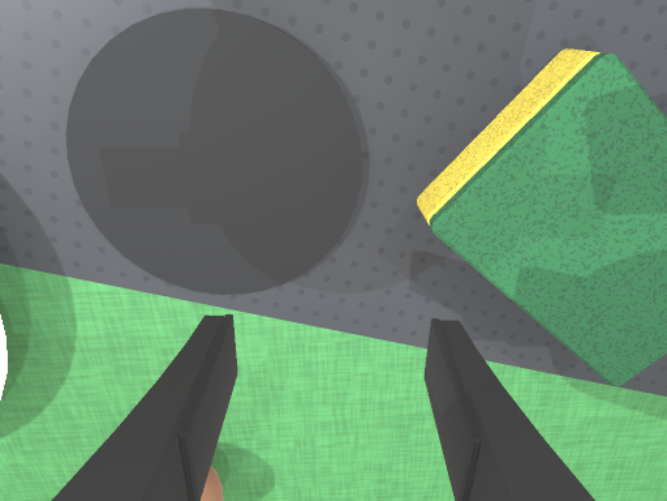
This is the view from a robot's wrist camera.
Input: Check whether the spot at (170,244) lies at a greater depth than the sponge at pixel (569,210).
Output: yep
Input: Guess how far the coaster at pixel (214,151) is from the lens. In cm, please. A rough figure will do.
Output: 16
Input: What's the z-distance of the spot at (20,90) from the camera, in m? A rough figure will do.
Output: 0.15
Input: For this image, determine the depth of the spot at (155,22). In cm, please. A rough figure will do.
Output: 14
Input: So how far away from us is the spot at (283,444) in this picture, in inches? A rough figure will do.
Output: 9
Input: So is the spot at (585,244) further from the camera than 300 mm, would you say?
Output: nope
